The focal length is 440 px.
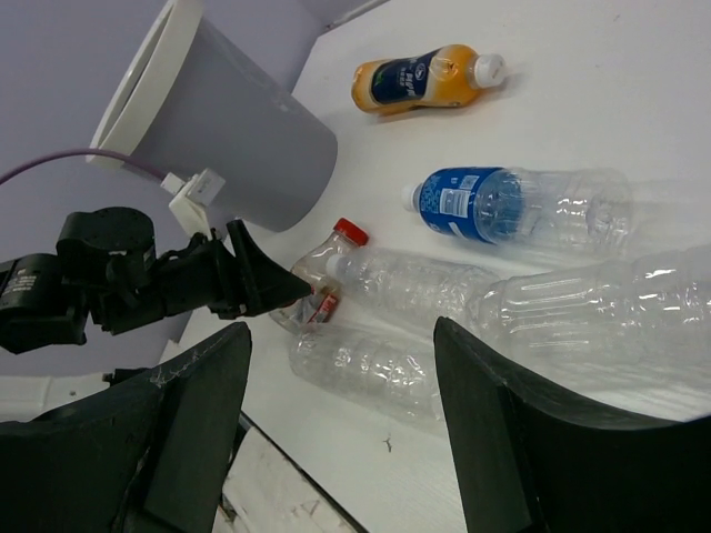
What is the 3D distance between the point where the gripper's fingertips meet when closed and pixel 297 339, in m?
0.355

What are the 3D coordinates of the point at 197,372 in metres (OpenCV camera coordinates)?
(-0.037, 0.023, 0.100)

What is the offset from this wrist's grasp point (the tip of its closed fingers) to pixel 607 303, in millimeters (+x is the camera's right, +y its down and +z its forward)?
(177, 4, 152)

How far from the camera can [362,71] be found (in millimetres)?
566

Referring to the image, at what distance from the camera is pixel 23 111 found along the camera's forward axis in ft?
2.195

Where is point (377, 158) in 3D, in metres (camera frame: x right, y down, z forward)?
(0.026, -0.148, 0.581)

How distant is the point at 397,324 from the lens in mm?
425

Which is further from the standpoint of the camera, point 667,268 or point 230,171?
point 230,171

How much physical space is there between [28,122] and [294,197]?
0.440 metres

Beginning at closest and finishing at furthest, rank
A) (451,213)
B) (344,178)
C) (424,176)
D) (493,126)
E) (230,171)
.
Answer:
(451,213)
(493,126)
(424,176)
(230,171)
(344,178)

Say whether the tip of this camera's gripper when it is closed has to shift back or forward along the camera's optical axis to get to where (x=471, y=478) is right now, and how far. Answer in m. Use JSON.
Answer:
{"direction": "back", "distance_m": 0.048}

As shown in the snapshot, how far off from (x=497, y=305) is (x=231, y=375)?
268mm

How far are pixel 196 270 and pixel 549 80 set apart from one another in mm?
385

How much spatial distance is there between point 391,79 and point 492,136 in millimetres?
151

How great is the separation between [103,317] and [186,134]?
0.247m

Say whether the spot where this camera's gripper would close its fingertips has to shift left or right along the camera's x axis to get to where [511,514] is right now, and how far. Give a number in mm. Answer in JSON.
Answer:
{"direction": "right", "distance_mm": 32}

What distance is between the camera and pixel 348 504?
0.396 meters

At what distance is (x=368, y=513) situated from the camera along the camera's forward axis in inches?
14.82

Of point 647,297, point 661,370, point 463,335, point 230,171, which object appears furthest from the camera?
point 230,171

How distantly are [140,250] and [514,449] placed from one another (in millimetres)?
358

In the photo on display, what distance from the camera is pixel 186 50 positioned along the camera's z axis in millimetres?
479

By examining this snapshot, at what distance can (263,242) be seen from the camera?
73.2 cm

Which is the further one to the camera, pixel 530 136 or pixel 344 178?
pixel 344 178

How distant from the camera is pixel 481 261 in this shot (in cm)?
39.4

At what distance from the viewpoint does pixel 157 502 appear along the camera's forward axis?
80 mm

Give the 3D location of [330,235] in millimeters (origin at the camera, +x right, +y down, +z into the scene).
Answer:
(-33, -41, 537)

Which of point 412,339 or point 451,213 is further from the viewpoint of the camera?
point 412,339
